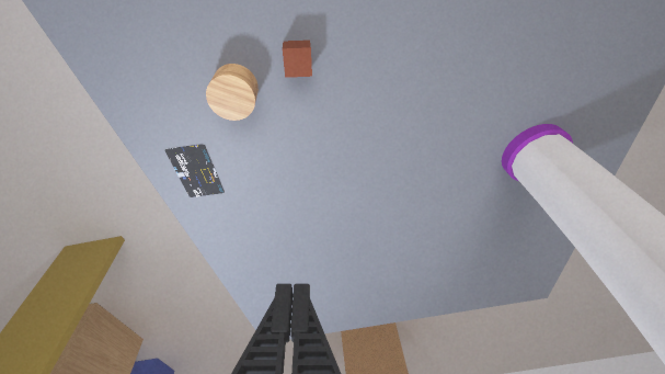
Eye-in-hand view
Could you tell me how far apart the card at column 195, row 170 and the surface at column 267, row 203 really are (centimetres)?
~11.6 centimetres
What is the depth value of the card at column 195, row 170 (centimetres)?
~42.7 centimetres
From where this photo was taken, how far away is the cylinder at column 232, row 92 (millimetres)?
~328 millimetres
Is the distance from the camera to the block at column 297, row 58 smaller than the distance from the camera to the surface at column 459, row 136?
Yes
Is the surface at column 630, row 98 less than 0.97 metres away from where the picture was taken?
Yes
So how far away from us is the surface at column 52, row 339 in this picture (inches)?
~52.3 inches
